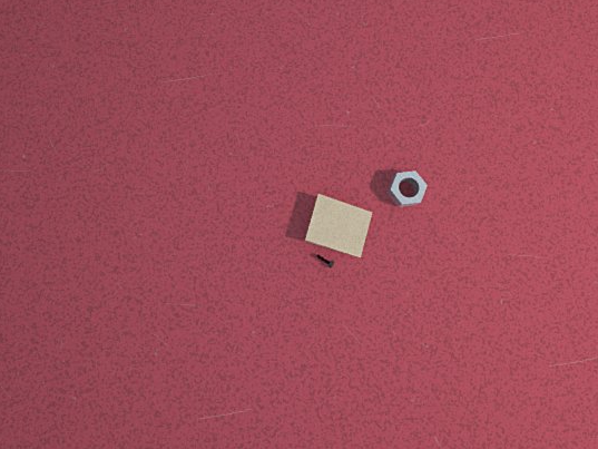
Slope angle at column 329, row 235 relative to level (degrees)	16 deg
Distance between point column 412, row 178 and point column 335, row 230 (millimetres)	93mm
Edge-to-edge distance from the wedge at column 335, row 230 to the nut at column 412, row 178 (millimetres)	25mm
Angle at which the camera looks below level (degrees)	83 deg
